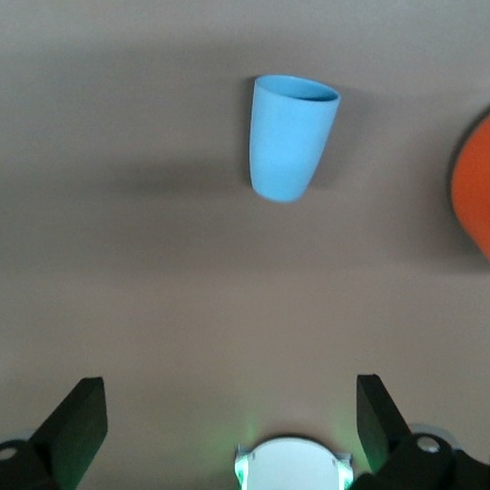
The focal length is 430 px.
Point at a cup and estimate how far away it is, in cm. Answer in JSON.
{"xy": [295, 108], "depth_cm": 36.4}
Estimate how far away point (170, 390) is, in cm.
62.8
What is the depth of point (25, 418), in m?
0.693
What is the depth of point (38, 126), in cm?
45.5
